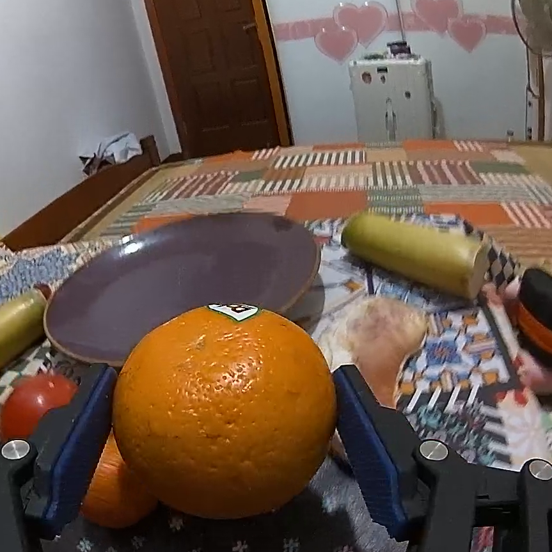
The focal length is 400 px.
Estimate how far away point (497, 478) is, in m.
0.063
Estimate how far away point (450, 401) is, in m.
0.155
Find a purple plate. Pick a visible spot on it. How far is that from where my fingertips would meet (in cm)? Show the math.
Where the fingertips would meet: at (224, 384), depth ≈ 12.9 cm
Purple plate: at (169, 270), depth ≈ 30.7 cm
Ahead = object depth - fingertip depth = 30.7 - 12.9 = 17.8 cm
Right of the fingertips ≈ -4.1 cm
Down from the fingertips ≈ -4.1 cm
Total distance = sqrt(ahead^2 + right^2 + down^2) = sqrt(17.8^2 + (-4.1)^2 + (-4.1)^2) = 18.7 cm
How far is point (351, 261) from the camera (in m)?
0.279
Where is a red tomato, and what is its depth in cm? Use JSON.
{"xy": [38, 394], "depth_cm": 15.3}
